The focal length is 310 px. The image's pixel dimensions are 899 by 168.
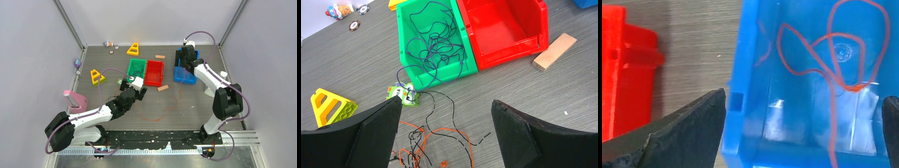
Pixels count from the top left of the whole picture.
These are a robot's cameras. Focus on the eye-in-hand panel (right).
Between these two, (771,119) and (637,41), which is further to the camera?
(771,119)

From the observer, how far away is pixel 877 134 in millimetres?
280

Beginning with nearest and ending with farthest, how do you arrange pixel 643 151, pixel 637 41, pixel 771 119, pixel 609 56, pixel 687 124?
pixel 643 151, pixel 687 124, pixel 609 56, pixel 637 41, pixel 771 119

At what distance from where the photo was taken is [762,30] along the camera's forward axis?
0.21 metres

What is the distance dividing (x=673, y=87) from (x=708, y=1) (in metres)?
0.09

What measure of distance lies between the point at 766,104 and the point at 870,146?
0.10m

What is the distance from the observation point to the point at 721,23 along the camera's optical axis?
304mm

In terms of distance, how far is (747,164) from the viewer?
0.23 m

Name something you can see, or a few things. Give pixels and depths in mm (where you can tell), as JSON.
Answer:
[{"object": "blue bin", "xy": [749, 35], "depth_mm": 188}, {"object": "thin orange cable", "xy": [833, 119]}]

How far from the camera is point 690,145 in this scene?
0.11m

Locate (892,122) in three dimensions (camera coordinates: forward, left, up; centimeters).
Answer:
(12.3, -5.9, -1.7)

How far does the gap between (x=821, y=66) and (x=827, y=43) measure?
0.02 meters

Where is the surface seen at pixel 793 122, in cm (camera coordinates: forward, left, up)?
(29.3, -4.1, -3.6)

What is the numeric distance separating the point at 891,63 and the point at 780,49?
0.11 metres

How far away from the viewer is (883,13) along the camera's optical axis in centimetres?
27.4

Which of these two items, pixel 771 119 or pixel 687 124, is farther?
pixel 771 119

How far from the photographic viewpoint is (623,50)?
0.24 meters

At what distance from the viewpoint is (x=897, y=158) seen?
0.12 metres
